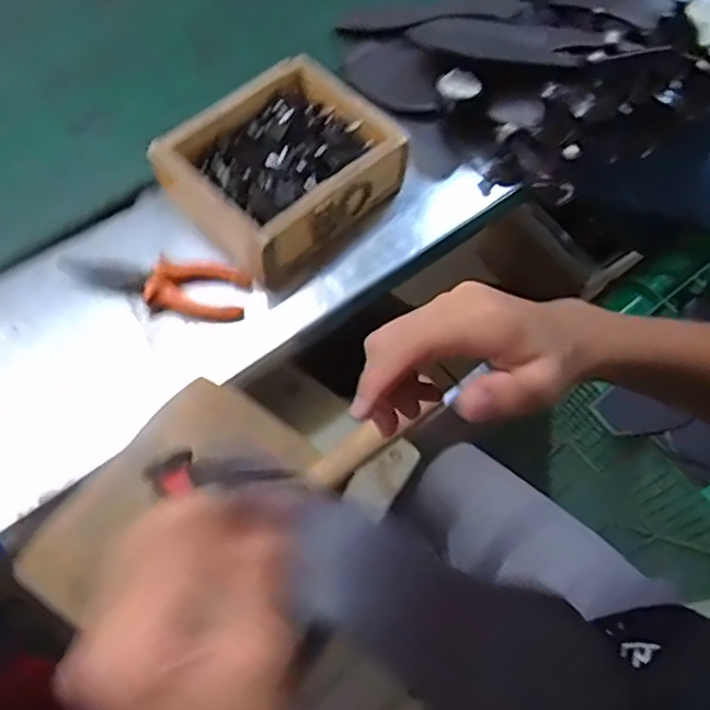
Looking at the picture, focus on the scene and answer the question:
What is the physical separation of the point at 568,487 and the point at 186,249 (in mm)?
669

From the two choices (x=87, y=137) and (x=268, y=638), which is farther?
(x=87, y=137)

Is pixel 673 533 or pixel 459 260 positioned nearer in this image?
pixel 673 533

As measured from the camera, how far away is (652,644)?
0.48 meters

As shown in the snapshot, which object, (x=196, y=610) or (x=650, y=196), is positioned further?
(x=650, y=196)

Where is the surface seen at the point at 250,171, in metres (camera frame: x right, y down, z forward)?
(-0.097, -0.171, 0.608)

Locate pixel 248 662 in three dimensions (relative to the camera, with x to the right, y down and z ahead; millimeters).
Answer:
(-38, 108, 231)

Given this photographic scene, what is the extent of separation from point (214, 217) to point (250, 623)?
15.85 inches

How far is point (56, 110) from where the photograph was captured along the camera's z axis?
0.71m

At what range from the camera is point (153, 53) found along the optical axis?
2.323ft

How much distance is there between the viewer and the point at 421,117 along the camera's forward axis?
0.66 meters

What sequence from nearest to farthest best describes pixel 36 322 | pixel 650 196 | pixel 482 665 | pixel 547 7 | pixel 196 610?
1. pixel 196 610
2. pixel 482 665
3. pixel 36 322
4. pixel 547 7
5. pixel 650 196

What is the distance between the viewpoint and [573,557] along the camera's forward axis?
0.69 meters

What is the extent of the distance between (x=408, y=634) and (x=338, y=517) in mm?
52

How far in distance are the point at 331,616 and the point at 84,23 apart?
68.6cm

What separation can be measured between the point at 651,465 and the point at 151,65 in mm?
748

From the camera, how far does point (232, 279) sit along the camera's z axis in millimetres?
574

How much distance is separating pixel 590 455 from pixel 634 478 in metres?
0.07

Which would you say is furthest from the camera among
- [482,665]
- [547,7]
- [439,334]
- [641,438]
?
[641,438]

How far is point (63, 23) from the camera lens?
684 mm

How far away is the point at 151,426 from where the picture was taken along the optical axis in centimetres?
47.7

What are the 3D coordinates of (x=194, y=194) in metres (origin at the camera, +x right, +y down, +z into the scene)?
(-0.139, -0.139, 0.566)

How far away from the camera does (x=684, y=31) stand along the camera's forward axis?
2.149 feet
